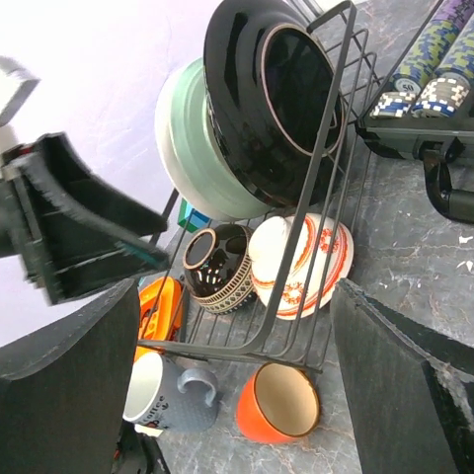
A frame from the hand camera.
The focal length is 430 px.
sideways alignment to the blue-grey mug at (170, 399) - Left 65 millimetres
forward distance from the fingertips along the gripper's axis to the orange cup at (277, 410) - 29 millimetres
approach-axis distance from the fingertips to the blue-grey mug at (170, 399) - 56 millimetres
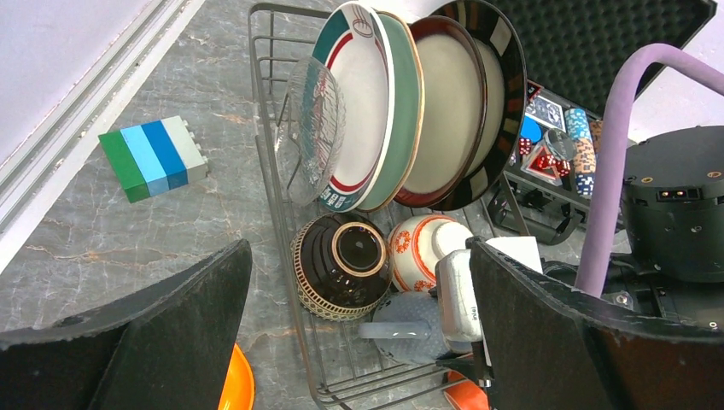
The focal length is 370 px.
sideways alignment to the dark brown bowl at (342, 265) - Left 19 millimetres
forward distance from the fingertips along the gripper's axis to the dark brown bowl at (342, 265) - 85 millimetres
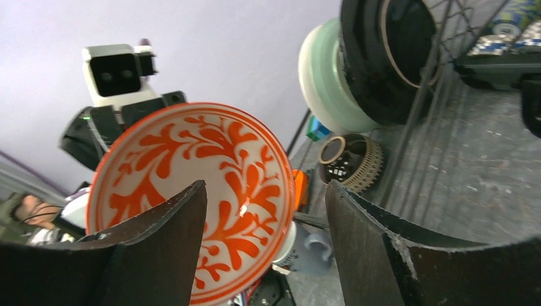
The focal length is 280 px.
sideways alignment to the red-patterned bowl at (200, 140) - Left 43 millimetres
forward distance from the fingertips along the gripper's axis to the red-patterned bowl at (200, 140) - 39 millimetres
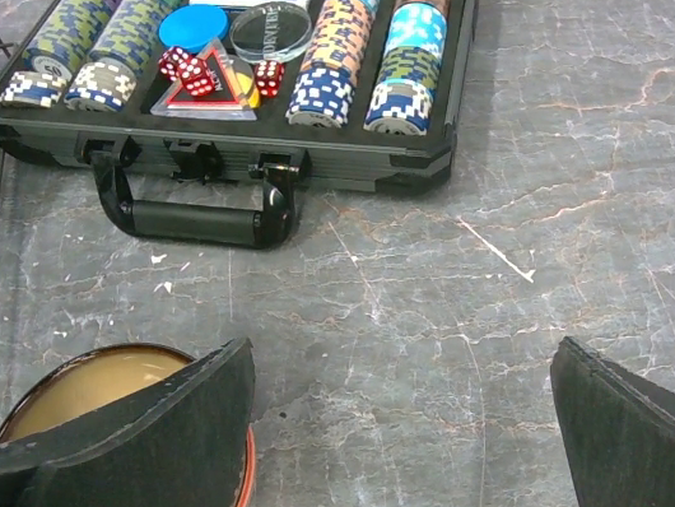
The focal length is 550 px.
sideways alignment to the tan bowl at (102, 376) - Left 146 millimetres
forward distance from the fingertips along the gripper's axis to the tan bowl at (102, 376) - 52 millimetres
